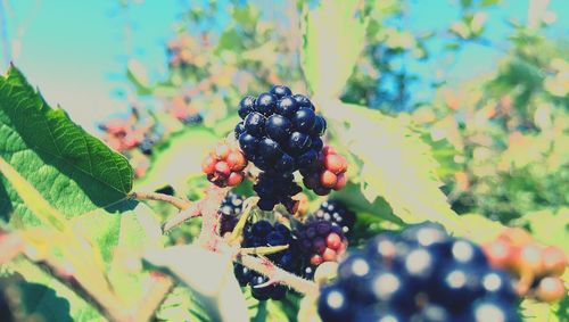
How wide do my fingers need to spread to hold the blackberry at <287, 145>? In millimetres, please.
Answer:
19 millimetres
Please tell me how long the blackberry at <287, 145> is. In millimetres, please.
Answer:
28 millimetres
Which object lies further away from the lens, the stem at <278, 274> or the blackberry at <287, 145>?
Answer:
The blackberry
